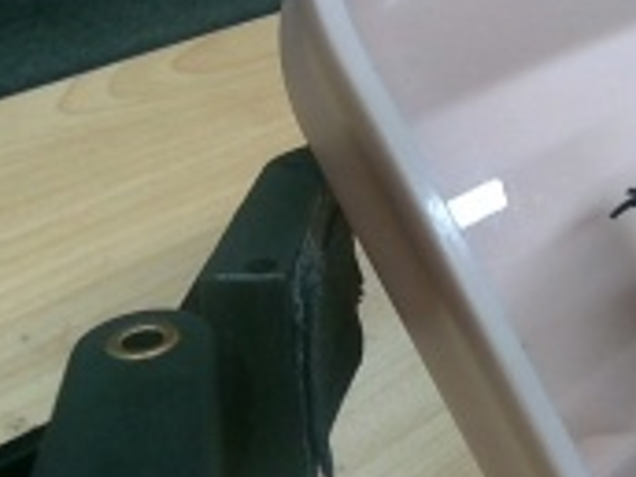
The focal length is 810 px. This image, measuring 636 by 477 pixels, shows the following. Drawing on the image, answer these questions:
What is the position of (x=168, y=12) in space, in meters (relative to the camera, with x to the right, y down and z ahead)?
(-0.237, -0.369, 1.367)

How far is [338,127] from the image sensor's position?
8.8 cm

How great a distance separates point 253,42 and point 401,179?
0.285m

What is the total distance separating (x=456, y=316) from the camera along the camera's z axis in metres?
0.081

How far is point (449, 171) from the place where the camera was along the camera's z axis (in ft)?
0.392

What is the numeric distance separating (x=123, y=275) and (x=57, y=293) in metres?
0.020

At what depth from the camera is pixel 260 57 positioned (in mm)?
348

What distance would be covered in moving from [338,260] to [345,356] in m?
0.011

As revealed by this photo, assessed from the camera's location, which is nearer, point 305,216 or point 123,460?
point 123,460

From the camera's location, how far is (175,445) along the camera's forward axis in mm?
64

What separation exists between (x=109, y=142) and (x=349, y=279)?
230 millimetres

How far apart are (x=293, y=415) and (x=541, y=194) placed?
2.48 inches

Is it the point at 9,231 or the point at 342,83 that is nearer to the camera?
the point at 342,83

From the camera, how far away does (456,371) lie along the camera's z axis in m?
0.087

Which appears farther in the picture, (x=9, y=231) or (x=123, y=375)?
(x=9, y=231)

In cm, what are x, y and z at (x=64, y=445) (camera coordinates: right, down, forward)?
(-1.9, 1.6, 6.5)

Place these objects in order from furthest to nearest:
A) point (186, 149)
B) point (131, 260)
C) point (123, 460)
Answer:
point (186, 149) → point (131, 260) → point (123, 460)

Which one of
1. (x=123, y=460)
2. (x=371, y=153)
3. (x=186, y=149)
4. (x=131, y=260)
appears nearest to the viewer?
(x=123, y=460)

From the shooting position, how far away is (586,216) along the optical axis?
128 mm

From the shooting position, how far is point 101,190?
0.296 m

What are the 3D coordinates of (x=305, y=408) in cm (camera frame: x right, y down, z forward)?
(-0.1, 1.7, 8.3)

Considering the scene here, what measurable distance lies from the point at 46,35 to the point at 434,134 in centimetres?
129.7

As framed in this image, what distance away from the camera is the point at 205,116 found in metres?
0.323
